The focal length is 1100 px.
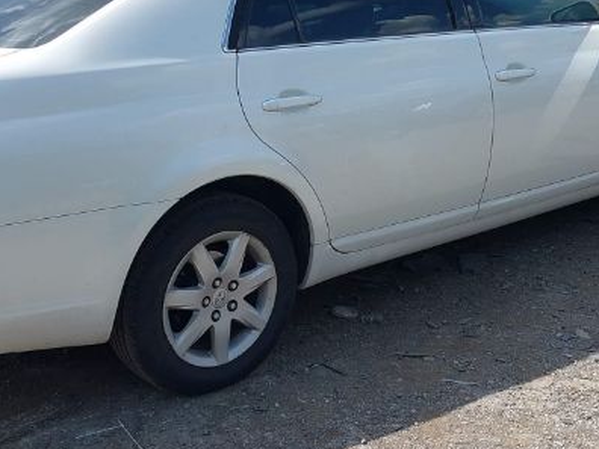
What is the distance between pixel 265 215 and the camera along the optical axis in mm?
3907

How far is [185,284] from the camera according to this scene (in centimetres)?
384

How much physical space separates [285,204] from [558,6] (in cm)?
180

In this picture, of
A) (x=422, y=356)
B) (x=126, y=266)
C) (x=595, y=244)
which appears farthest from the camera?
(x=595, y=244)

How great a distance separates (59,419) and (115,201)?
86 cm

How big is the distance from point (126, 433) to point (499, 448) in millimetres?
1239

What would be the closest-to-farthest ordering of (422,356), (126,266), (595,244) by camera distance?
(126,266) < (422,356) < (595,244)

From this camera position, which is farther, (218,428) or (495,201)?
(495,201)

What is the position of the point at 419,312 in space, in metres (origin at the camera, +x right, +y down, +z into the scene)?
(0.51, 0.37, 4.72)

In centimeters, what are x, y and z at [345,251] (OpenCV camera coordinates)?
(18, 10, 424)

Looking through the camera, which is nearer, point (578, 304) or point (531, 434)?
point (531, 434)

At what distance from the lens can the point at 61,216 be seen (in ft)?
11.1

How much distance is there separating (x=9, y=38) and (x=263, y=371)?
1536mm

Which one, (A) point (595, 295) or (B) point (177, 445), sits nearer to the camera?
(B) point (177, 445)

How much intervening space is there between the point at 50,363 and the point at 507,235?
2492mm

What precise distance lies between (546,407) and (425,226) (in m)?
0.94

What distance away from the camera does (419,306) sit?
479 centimetres

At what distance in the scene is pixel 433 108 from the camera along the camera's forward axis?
4309 mm

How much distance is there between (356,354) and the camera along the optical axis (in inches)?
170

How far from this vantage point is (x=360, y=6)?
4235 mm

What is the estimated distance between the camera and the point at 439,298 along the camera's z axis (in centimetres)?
486

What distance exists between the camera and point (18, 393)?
4034 mm

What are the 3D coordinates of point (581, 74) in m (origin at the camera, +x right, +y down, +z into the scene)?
(1.27, -0.68, 4.92)
